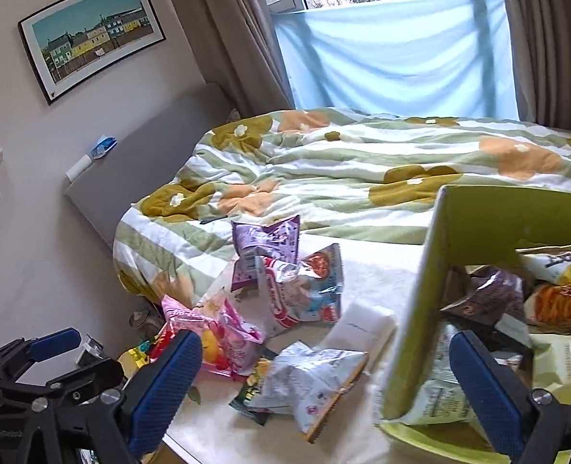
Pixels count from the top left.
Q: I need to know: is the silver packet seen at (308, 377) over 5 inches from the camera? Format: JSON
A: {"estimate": true}
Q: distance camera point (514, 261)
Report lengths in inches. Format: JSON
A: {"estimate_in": 13.3}
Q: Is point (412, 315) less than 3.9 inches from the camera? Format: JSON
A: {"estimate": false}
